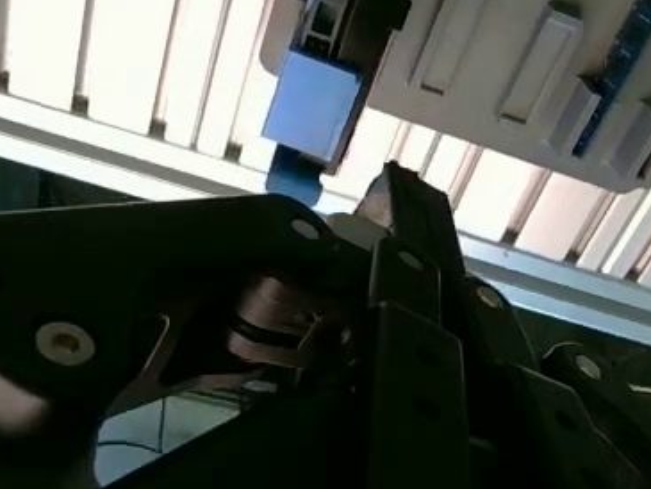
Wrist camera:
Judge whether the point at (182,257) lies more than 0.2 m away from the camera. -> No
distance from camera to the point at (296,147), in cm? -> 19.9
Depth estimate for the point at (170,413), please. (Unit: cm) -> 140.5
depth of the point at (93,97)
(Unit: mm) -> 361
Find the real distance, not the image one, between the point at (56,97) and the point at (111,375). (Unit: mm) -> 318
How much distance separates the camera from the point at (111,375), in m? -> 0.077
